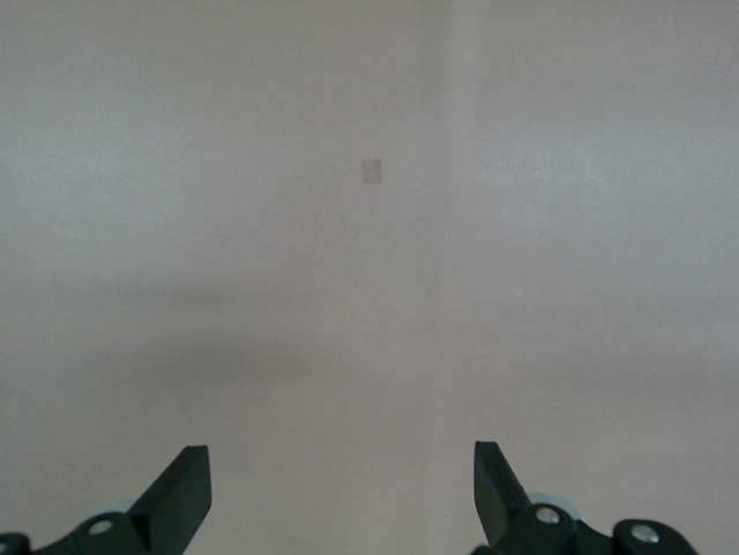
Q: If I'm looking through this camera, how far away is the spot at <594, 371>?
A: Measured from the camera, the spot at <594, 371> is 594 mm away.
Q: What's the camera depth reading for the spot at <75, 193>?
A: Measured from the camera, the spot at <75, 193> is 554 mm away.
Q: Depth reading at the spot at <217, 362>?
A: The camera sees the spot at <217, 362> at a depth of 589 mm.
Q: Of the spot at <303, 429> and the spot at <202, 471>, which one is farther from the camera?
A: Of the pair the spot at <202, 471> and the spot at <303, 429>, the one farther out is the spot at <303, 429>.
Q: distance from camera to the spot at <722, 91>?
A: The distance from the camera to the spot at <722, 91> comes out to 541 mm.
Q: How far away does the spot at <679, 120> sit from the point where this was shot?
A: The spot at <679, 120> appears at a camera distance of 546 mm.
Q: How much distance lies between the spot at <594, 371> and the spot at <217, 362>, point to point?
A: The spot at <594, 371> and the spot at <217, 362> sit about 500 mm from each other.
